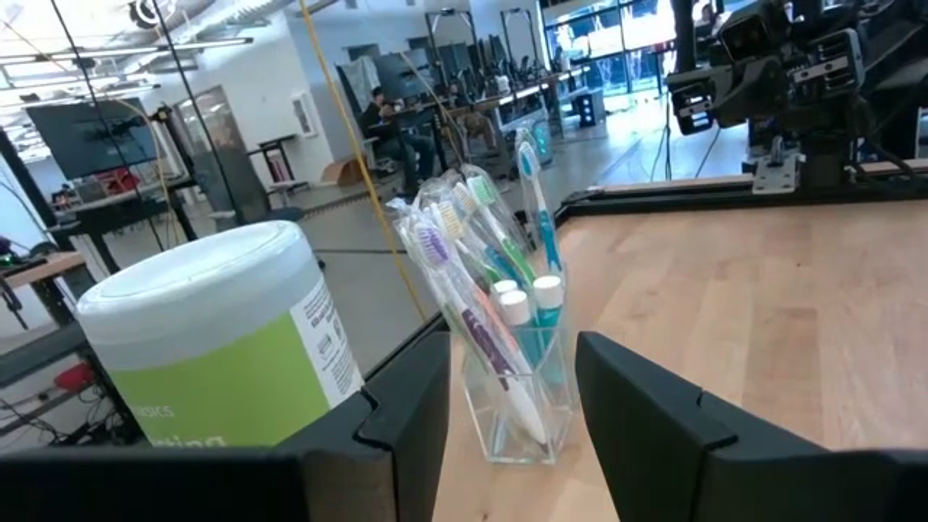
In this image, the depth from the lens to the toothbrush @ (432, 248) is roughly 0.308 m.
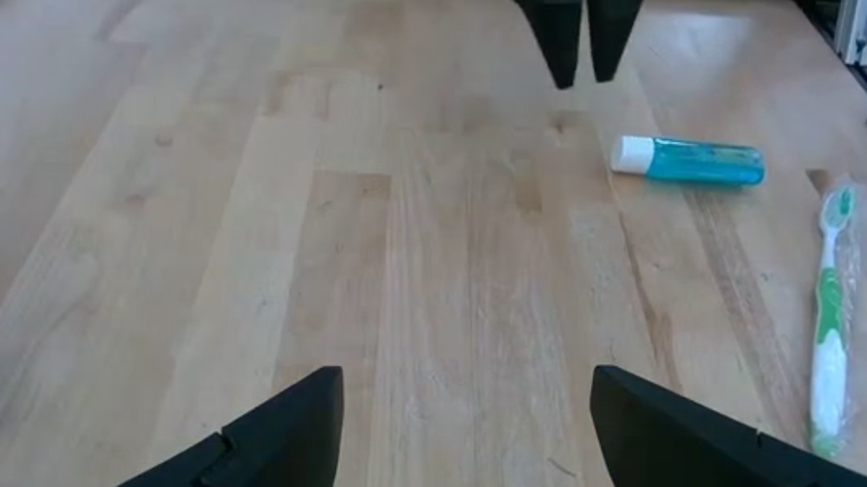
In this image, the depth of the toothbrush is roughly 0.319 m.
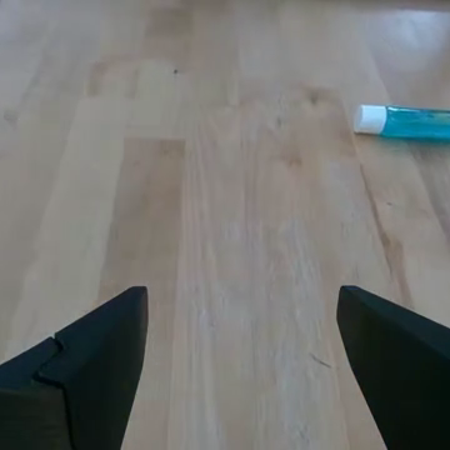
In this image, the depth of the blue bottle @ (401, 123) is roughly 0.326 m.
